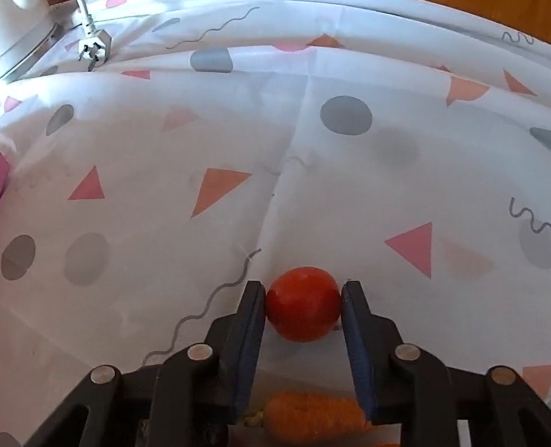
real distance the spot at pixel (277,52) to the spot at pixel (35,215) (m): 0.185
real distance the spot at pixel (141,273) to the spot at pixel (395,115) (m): 0.163
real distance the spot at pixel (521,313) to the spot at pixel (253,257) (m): 0.132
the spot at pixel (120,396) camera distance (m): 0.067
